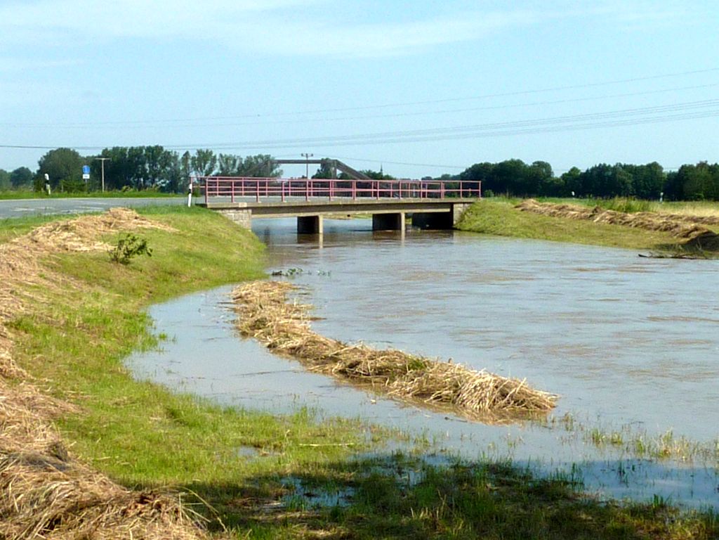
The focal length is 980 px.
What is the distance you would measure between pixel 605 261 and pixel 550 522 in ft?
105

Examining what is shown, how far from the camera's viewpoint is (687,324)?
19250 mm

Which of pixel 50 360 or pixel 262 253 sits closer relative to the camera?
pixel 50 360

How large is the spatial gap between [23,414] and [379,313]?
12.8 m

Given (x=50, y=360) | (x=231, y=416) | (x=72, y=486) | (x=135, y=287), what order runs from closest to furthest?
1. (x=72, y=486)
2. (x=231, y=416)
3. (x=50, y=360)
4. (x=135, y=287)

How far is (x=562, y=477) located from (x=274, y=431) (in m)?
2.93

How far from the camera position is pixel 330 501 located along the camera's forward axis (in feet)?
23.5

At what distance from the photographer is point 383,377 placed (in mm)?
13109

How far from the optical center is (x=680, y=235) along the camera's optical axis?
47406mm

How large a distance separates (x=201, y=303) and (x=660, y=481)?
48.3 ft

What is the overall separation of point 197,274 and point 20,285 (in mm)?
9520

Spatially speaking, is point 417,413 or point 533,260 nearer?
point 417,413

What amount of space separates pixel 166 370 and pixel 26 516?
7.83 m

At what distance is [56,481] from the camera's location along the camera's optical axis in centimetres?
603

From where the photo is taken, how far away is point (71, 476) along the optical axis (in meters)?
6.27

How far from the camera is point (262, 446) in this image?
9.01m

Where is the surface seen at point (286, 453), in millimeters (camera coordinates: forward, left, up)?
(8742, 651, -1638)

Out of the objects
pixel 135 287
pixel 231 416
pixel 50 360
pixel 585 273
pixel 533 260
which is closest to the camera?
pixel 231 416

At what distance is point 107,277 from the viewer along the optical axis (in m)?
21.8

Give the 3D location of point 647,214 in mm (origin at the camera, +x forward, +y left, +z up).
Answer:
(54906, -16210, 3139)

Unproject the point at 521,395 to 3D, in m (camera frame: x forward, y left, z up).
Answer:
(11.55, -1.91, -1.48)

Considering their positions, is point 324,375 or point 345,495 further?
point 324,375

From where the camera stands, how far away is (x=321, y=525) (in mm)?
6492
